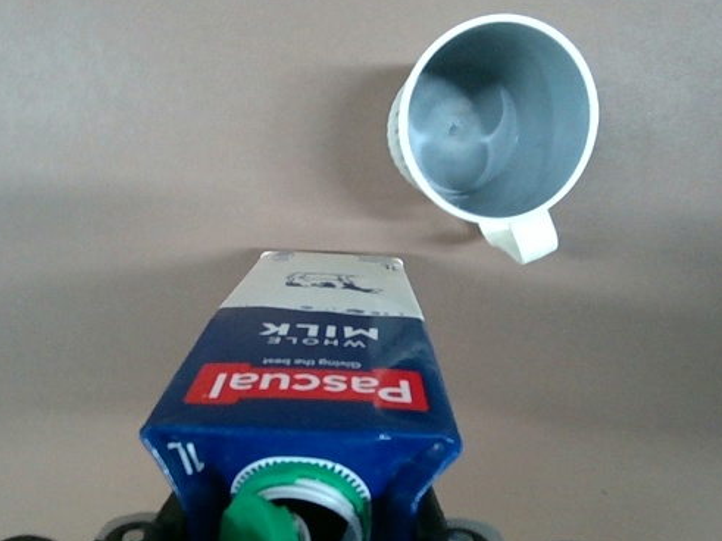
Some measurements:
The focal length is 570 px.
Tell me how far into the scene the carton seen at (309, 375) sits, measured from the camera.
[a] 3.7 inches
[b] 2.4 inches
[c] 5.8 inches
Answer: c
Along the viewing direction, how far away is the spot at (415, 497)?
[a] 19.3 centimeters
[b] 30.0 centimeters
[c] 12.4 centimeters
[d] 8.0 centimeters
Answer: c
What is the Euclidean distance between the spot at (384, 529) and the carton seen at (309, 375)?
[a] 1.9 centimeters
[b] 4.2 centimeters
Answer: b
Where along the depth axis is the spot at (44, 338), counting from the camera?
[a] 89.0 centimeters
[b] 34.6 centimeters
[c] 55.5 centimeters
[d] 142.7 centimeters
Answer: b
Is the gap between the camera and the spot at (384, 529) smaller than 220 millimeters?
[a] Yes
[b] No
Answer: a
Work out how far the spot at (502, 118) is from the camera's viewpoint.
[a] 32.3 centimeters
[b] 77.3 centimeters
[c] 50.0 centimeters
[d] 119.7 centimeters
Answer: a
